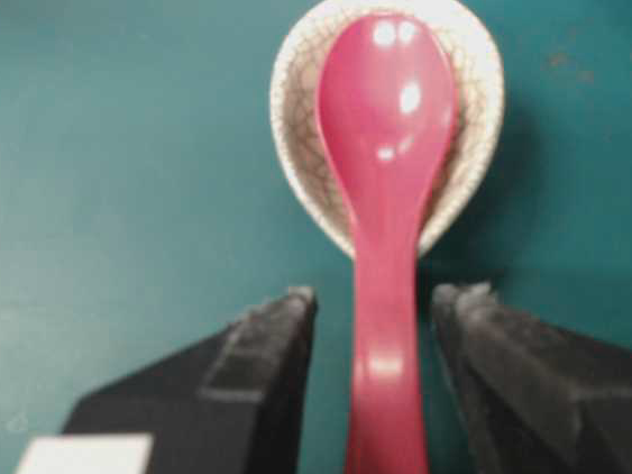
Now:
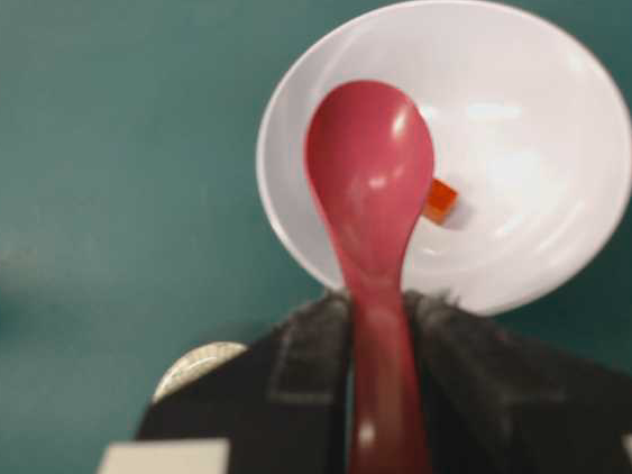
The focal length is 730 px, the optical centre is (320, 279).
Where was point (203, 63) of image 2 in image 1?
out of view
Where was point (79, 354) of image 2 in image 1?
[157, 41]
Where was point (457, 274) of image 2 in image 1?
out of view
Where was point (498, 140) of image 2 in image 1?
out of view
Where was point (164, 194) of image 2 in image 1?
out of view
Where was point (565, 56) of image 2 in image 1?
out of view
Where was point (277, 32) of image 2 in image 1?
out of view
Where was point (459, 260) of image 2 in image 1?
out of view
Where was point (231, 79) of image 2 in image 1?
out of view
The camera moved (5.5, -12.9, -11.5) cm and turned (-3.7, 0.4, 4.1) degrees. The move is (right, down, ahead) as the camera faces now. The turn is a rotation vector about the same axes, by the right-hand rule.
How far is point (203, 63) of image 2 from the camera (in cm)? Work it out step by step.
Same point in image 1: out of view, so can't triangulate
Depth by eye ≈ 41.3 cm
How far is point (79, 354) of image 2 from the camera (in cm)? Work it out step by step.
Same point in image 1: (157, 41)
Lens distortion: small
Without the rotation = (157, 41) rotated by (3.7, -0.4, -4.1) degrees = (129, 0)
Shift in y = 0 - 354 = -354 px
Pixels from centre = 0 - 279 = -279 px
Depth = (focal length · move down - pixels from centre · move ahead) / shift = (730 · (-12.9) - (-279) · (-11.5)) / (-354) = (-9417 - 3208.5) / (-354) = -12625.5 / (-354) = 35.7 cm
